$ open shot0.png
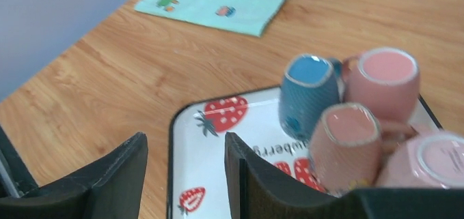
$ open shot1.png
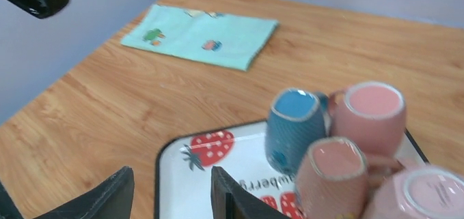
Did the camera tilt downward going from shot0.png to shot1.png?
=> no
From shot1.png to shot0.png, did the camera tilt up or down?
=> down
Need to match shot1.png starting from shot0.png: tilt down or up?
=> up
